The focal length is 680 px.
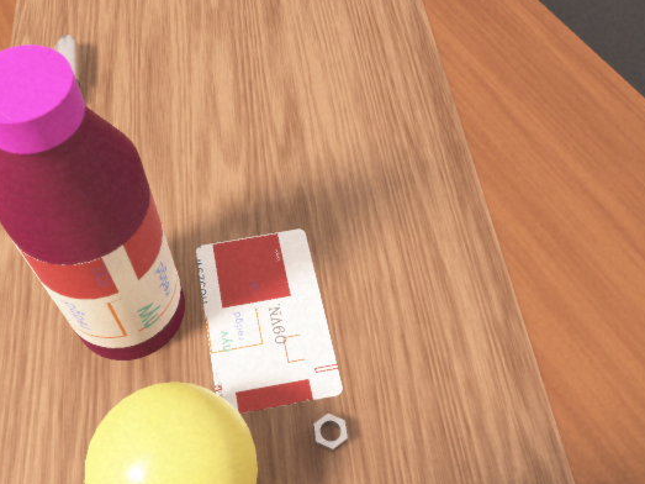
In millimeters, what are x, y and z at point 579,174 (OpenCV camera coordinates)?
(131, -34, 361)

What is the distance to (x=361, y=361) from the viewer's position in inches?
11.92

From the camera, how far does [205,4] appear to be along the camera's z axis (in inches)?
16.59

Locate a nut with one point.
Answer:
(334, 422)

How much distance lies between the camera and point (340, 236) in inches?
13.23

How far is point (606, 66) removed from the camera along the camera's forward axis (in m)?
0.401

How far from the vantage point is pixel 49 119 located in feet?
0.606

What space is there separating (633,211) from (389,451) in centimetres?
17.5

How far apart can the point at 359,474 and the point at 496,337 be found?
0.288ft

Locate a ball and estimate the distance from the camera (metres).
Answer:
(170,468), 0.217 metres

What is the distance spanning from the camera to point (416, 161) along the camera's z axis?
0.362m

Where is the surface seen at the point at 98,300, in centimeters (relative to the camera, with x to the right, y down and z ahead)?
(-8.3, 2.2, 24.8)

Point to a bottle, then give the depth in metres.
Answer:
(77,204), 0.207 metres

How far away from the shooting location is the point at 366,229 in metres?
0.339

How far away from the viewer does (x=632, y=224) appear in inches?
13.60

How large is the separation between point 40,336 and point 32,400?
0.030m

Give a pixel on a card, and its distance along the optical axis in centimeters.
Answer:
(267,322), 31.0 centimeters

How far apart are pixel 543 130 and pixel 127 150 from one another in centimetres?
23.9
